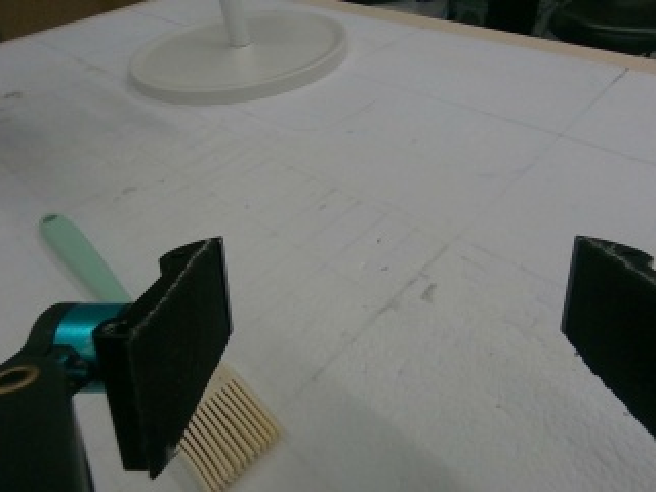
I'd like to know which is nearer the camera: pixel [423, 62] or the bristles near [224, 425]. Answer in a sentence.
Comparing pixel [423, 62] with the bristles near [224, 425], the nearer to the camera is the bristles near [224, 425].

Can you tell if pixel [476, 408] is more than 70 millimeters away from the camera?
yes

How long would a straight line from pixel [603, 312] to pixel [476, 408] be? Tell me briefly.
The distance separating pixel [603, 312] and pixel [476, 408] is roughly 83 millimeters.

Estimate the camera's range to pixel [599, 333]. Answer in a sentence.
From the viewpoint of this photo, pixel [599, 333] is 88 millimeters away.

